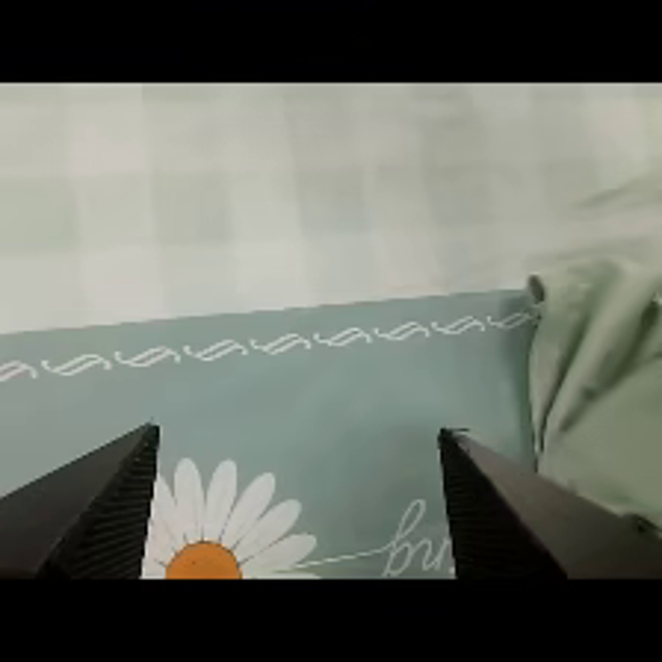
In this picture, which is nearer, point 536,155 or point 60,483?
point 60,483

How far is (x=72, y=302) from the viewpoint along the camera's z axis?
352mm

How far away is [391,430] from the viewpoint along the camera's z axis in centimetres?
38.3

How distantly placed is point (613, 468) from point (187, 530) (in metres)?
0.246

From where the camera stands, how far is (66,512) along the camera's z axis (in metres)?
0.085

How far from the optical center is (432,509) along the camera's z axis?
14.99 inches

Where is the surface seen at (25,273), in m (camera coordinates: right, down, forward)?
(-0.139, -0.034, 0.348)

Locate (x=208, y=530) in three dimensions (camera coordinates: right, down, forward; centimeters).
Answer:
(-4.9, 9.3, 35.0)

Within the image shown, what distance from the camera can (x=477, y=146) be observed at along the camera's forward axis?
42.5cm

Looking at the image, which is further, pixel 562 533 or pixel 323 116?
pixel 323 116

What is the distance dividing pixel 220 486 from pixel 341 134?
0.206m

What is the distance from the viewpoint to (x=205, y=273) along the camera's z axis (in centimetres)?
37.1

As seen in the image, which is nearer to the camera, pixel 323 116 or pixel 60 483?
pixel 60 483

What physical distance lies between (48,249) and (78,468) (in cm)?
27.9

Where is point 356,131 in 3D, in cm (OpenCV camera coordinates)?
(2.7, -12.1, 40.6)

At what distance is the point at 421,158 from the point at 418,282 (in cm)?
7.5

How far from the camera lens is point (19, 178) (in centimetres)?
35.4

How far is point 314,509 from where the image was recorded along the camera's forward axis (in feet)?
1.197

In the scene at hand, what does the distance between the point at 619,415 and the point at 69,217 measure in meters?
0.329

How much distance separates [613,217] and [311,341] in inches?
8.40

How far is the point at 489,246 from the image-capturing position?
0.417 meters
